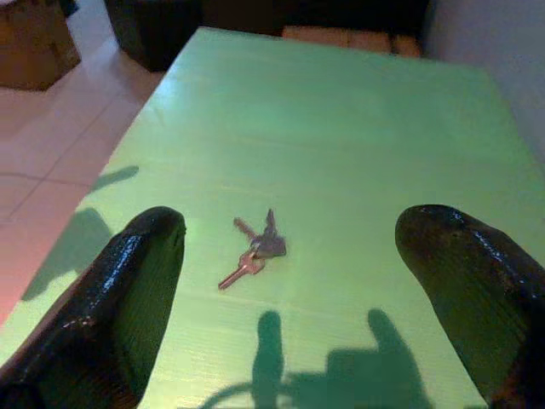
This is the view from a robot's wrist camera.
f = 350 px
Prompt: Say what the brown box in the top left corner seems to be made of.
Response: It seems to be made of cardboard.

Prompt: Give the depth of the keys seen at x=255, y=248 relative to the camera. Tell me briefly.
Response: Looks like 260 mm.

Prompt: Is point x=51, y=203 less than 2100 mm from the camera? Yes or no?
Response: Yes.

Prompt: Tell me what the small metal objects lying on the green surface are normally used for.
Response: Opening and closing locks

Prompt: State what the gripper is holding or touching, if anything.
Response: The gripper is open and isn't holding anything.

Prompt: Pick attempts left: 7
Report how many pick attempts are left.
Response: There are 7 pick attempts left.

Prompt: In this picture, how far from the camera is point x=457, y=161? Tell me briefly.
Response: Roughly 342 mm.

